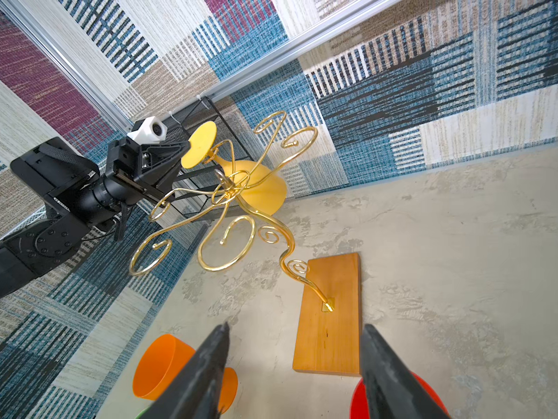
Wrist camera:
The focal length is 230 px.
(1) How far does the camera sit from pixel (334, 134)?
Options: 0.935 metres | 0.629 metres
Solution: 0.629 metres
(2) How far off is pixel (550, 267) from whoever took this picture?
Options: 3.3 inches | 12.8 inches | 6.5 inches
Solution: 12.8 inches
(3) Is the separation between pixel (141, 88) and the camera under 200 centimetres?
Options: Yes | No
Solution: Yes
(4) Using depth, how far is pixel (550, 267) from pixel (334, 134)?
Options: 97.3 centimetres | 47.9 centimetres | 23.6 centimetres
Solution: 47.9 centimetres
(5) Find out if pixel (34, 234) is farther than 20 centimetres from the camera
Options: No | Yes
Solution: Yes
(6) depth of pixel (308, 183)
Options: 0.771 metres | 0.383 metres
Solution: 0.771 metres
